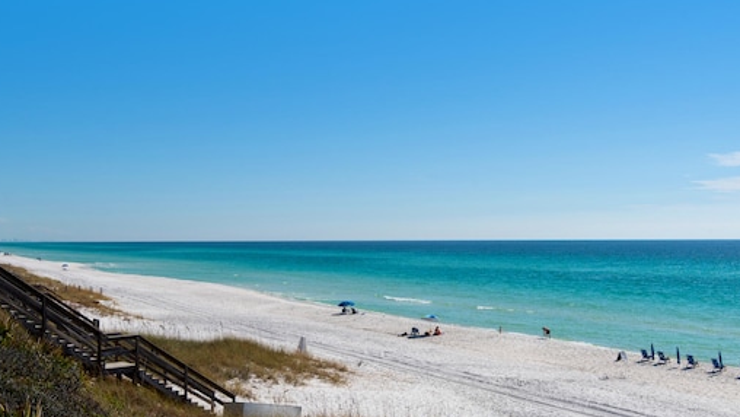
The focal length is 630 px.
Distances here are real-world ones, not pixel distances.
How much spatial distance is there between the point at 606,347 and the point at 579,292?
108ft

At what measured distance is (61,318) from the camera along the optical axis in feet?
43.6

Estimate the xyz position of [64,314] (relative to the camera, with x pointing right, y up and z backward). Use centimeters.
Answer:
(-618, -214, -1314)

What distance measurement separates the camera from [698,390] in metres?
23.6

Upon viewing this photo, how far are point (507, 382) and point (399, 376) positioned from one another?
156 inches

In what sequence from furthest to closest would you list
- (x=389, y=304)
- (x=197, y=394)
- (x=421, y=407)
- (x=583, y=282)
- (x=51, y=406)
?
(x=583, y=282) > (x=389, y=304) > (x=421, y=407) > (x=197, y=394) > (x=51, y=406)

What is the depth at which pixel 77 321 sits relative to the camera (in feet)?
43.5

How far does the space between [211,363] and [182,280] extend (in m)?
58.9

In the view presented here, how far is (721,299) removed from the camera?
59.9 m

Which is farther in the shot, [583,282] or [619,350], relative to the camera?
[583,282]

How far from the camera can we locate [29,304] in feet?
41.4

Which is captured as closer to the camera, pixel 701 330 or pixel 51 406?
pixel 51 406

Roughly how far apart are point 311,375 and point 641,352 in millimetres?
18024

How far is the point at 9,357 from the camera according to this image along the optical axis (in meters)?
9.74

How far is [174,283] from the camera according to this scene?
6997 centimetres

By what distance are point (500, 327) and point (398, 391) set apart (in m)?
20.4

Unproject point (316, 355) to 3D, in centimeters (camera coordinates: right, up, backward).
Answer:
(-218, -607, -2641)

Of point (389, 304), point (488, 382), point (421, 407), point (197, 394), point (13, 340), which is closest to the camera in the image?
point (13, 340)

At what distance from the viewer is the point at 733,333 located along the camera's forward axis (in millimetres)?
39735

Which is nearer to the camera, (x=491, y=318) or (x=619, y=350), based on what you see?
(x=619, y=350)

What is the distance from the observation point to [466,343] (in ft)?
110

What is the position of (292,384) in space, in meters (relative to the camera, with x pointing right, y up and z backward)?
(-2.34, -5.30, -19.32)

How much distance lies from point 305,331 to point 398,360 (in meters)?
9.23
